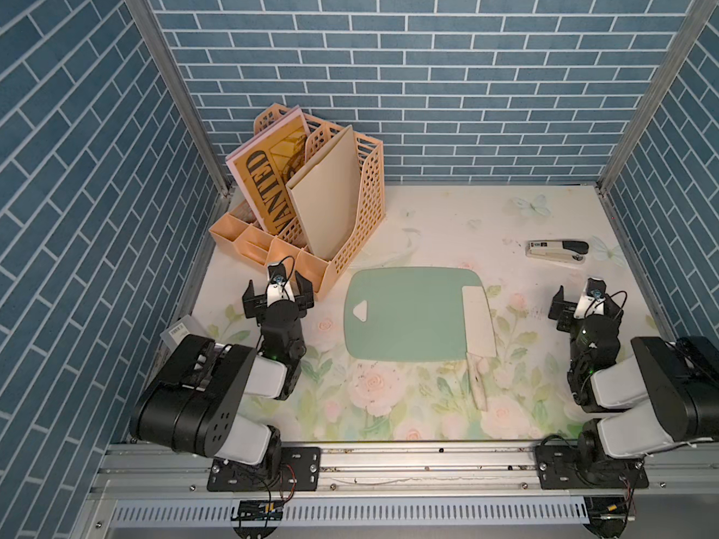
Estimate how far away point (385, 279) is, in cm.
104.4
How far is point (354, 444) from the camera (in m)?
0.787
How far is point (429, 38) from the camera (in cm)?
92.5
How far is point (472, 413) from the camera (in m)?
0.820
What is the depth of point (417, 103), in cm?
105.8
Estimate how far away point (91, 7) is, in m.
0.738
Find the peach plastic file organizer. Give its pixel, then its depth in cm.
(275, 112), 104.8 cm
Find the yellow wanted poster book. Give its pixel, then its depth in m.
(262, 165), 0.923 m
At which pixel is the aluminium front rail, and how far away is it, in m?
(358, 472), 0.772 m
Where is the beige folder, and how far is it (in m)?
(325, 194), 0.957 m
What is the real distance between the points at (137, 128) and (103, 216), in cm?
21.7
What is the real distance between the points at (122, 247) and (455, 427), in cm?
76.7
